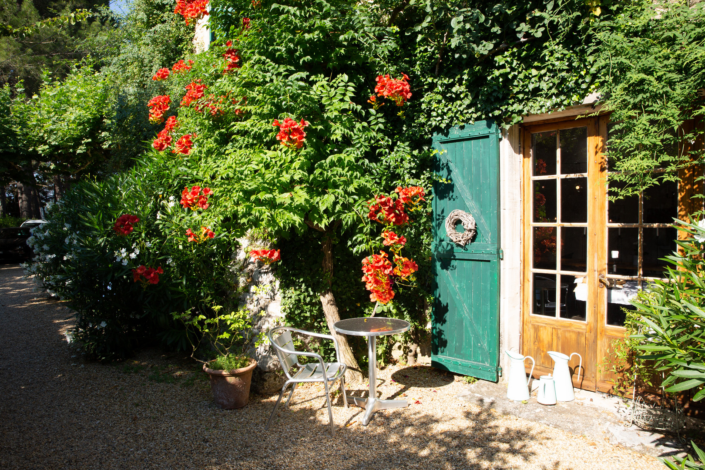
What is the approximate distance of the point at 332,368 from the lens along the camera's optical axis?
11.0ft

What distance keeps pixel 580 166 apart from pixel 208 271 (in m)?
3.69

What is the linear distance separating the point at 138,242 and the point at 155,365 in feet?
4.43

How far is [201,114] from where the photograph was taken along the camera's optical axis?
408 cm

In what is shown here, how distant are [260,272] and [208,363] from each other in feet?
3.26

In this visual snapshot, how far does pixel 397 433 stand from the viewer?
3.04 metres

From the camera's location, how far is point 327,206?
316 centimetres

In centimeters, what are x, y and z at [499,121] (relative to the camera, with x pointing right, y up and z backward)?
(130, 101, -367)

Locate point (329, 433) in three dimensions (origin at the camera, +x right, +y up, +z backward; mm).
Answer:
(-173, -1473, -3082)

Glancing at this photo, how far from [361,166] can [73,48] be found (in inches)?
561

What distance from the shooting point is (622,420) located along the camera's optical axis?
3014 mm

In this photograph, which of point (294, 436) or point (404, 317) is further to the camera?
point (404, 317)

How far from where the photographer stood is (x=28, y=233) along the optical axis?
13.8 meters

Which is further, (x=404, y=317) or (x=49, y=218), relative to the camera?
(x=49, y=218)

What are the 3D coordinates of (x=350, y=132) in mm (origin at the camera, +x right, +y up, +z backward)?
(-13, 849, -3449)

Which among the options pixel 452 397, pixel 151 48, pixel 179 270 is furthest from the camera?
pixel 151 48

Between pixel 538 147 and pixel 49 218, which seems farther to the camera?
pixel 49 218

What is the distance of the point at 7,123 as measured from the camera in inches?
340

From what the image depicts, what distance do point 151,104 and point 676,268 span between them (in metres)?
5.15

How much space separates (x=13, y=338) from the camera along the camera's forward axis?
5668 millimetres

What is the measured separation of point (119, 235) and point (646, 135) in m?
4.56

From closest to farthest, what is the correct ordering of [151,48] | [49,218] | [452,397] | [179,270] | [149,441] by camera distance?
1. [149,441]
2. [452,397]
3. [179,270]
4. [49,218]
5. [151,48]

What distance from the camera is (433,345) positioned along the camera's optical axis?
4.11 metres
